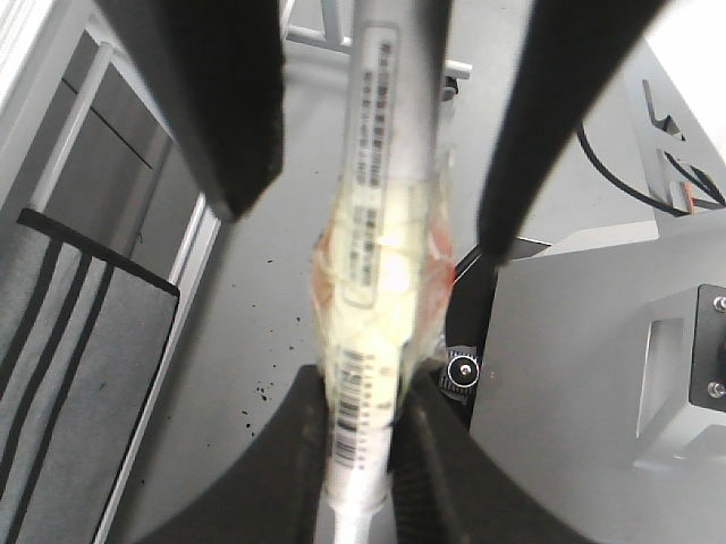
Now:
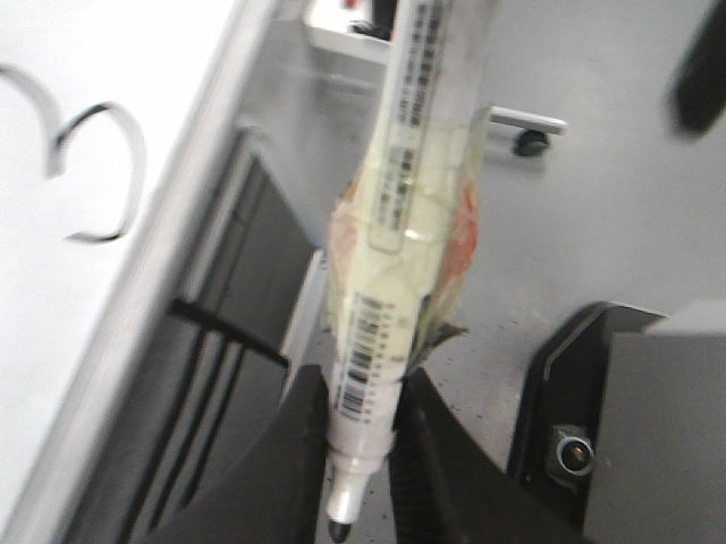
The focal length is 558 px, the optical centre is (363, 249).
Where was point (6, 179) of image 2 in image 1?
out of view
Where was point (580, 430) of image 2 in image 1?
[470, 349]
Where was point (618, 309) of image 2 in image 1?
[513, 241]
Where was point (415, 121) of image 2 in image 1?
moved
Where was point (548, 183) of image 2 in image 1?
[456, 126]
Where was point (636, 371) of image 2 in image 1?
[515, 292]
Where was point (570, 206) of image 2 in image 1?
[475, 149]
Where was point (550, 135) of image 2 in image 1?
[460, 80]
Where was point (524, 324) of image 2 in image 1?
hidden
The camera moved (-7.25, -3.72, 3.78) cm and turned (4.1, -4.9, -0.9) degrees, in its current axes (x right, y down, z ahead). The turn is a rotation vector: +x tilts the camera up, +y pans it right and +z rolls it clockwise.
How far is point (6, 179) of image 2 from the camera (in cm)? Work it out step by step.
In image 1: out of view, so can't triangulate
Estimated depth ≈ 21.5 cm
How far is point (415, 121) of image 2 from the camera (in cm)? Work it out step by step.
In image 1: it moved, so can't triangulate
Estimated depth ≈ 8.4 cm
